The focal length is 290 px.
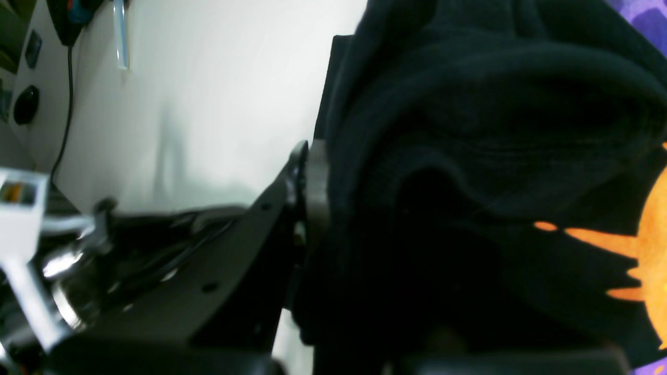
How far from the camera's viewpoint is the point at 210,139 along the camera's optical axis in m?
0.293

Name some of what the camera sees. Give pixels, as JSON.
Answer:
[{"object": "T-shirt", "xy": [469, 129]}]

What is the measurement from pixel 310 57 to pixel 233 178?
13.0 centimetres

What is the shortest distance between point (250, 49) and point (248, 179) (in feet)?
0.408

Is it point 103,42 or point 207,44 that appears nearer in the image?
point 207,44

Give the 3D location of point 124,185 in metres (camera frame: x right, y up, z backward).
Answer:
(-0.276, 0.004, -0.374)

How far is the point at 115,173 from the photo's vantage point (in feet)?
1.270

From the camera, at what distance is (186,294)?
55 millimetres

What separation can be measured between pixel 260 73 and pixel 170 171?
158mm

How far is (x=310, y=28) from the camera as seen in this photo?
0.237 metres

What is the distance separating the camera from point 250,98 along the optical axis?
0.879 ft

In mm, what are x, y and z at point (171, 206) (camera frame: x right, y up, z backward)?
(-182, -21, -319)

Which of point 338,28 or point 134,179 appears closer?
point 338,28

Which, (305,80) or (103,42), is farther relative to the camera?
(103,42)

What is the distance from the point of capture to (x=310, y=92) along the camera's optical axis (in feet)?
0.766

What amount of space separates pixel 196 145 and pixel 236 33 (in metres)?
0.121

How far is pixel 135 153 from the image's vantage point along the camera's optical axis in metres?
0.364

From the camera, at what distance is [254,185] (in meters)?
0.259
